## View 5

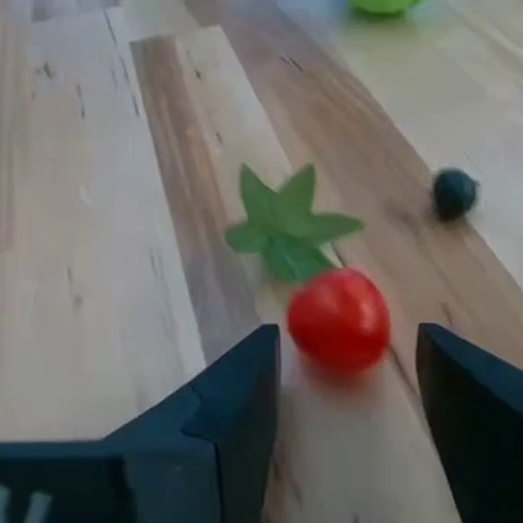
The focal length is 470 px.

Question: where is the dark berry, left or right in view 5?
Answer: right

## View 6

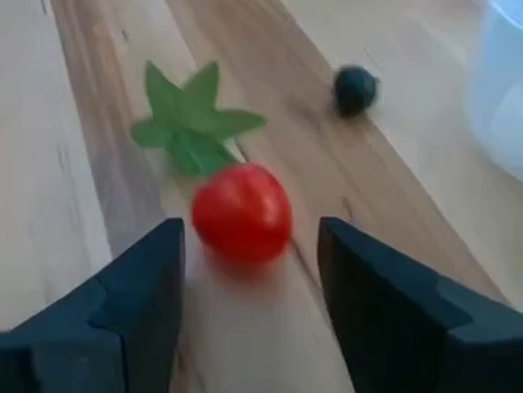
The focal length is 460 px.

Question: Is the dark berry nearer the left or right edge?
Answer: right

